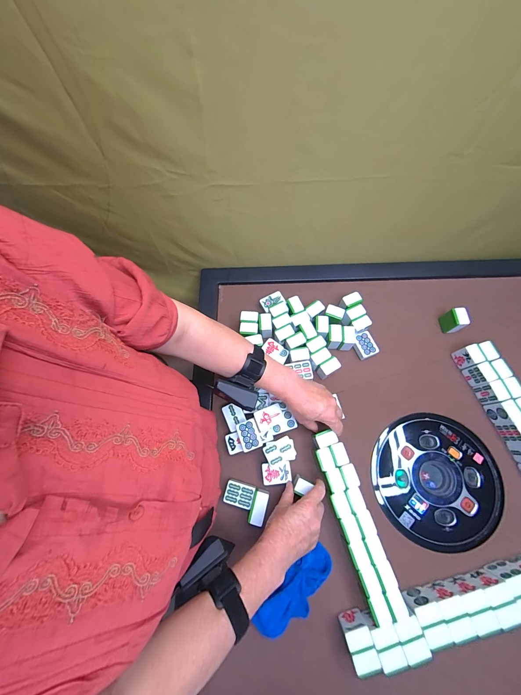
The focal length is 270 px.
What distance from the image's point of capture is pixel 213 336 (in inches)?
15.77

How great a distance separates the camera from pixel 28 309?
0.194 m

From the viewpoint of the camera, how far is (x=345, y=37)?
29.9 centimetres

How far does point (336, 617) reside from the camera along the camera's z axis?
448 millimetres

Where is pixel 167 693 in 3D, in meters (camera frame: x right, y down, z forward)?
(-0.089, 0.330, 0.260)

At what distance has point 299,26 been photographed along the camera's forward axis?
0.974 ft

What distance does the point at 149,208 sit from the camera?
1.618 feet

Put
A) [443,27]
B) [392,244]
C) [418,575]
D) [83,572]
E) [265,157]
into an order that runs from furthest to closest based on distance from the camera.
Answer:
1. [392,244]
2. [418,575]
3. [265,157]
4. [443,27]
5. [83,572]

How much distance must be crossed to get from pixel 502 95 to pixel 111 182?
565mm

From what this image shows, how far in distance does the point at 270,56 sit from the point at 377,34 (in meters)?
0.119

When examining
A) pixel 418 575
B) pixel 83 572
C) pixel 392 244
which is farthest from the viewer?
pixel 392 244

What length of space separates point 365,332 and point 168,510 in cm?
48.2

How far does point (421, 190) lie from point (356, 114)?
19.0cm

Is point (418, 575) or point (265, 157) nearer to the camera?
point (265, 157)

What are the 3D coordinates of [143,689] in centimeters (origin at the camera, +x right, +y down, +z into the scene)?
(-11.0, 32.1, 25.5)

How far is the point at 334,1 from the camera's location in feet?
0.898

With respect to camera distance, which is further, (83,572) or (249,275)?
(249,275)

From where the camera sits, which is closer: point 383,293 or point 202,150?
point 202,150

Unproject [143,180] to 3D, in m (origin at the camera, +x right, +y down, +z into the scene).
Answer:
(-0.189, -0.270, 0.442)

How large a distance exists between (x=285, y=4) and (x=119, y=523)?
525mm

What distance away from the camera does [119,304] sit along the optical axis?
0.279 m

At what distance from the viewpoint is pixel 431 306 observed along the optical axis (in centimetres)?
62.1

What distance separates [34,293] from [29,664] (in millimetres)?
234
